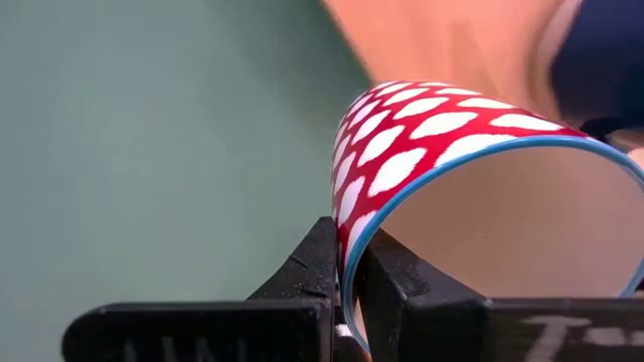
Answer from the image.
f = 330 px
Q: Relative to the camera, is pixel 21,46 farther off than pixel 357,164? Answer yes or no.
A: Yes
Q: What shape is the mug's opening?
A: round
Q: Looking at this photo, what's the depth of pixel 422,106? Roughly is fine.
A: 11 cm
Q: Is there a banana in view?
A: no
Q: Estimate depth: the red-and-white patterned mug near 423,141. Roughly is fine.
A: 9 cm
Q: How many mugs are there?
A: one
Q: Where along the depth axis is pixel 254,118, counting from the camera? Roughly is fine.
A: 25 cm
